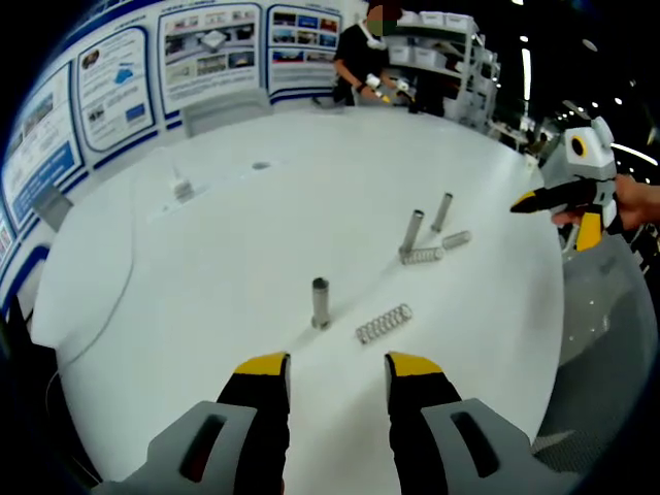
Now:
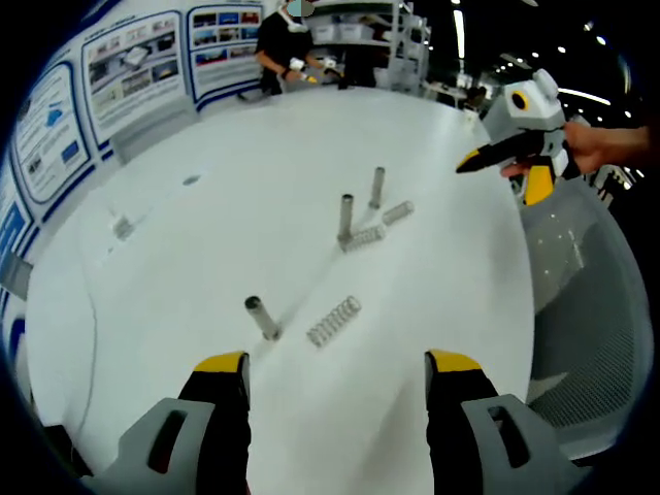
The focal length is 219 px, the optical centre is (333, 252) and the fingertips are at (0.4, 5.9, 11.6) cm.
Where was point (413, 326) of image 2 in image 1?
[451, 346]
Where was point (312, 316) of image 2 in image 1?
[365, 314]
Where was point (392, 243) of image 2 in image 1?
[446, 267]
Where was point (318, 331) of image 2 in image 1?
[367, 329]
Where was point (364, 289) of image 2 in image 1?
[417, 300]
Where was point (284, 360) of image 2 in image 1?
[329, 350]
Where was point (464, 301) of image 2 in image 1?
[499, 336]
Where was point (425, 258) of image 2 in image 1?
[473, 286]
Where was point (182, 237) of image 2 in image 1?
[245, 215]
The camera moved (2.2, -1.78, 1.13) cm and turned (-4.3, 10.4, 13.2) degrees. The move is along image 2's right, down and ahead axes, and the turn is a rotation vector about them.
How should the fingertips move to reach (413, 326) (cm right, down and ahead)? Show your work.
In image 1: (451, 346)
Lens distortion: too large to triangulate
Estimated depth ≈ 18.2 cm
Right of the camera ≈ 7.2 cm
Down from the camera ≈ 6.7 cm
Offset = (right, down, depth) - fingertips = (7.2, 6.7, 18.2) - (0.4, 5.9, 11.6) = (6.8, 0.8, 6.6) cm
Between the fingers? no
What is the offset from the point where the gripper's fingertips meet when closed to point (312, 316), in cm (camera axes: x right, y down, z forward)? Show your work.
In image 1: (365, 314)
Lens distortion: too large to triangulate
Estimated depth ≈ 18.9 cm
Right of the camera ≈ -1.8 cm
Down from the camera ≈ 5.7 cm
Offset = (right, down, depth) - fingertips = (-1.8, 5.7, 18.9) - (0.4, 5.9, 11.6) = (-2.2, -0.2, 7.3) cm
Between the fingers? no
